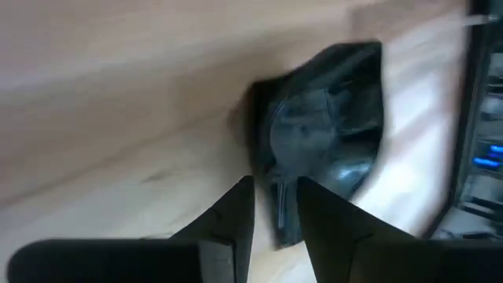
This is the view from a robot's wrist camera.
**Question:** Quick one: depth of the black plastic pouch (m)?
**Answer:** approx. 0.155 m

